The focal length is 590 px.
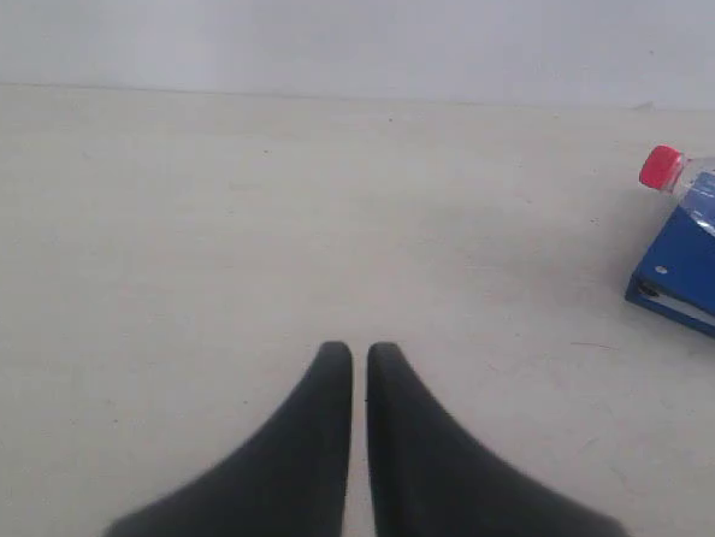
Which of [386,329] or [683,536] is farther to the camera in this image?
[386,329]

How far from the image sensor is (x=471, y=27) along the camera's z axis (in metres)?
0.60

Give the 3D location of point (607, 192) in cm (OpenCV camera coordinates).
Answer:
(22.0, -6.8, 52.0)

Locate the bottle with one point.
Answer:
(665, 166)

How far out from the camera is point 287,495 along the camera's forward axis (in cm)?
6.3

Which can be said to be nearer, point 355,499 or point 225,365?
point 355,499

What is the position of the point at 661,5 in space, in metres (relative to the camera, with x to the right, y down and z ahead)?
(0.307, -0.265, 0.591)

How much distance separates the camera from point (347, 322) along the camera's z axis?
376mm

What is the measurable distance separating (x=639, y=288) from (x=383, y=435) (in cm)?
35.7

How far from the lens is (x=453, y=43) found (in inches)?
24.24

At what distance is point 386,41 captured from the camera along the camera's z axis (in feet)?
2.01

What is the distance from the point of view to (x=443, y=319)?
1.250 ft

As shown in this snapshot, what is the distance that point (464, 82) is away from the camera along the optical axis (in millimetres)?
644

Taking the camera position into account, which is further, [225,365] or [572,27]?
[572,27]

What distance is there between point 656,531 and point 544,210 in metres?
0.27

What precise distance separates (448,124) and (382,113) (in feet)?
0.23

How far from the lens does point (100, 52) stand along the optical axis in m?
0.62

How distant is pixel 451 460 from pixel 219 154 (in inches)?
19.63

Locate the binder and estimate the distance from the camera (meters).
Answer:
(701, 275), 0.389 meters
